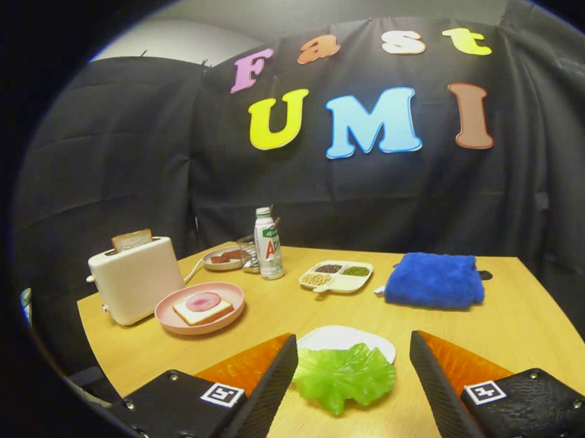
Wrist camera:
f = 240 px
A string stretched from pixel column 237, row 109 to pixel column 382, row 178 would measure 27.4 inches.
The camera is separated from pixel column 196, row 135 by 44.2 inches.
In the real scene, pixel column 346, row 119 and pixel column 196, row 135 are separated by 33.4 inches, point to point.
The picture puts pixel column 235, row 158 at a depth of 37.7 inches.
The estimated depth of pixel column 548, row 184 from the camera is 14.0 inches.
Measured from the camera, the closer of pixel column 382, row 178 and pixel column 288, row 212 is pixel column 382, row 178.
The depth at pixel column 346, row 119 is 25.6 inches.
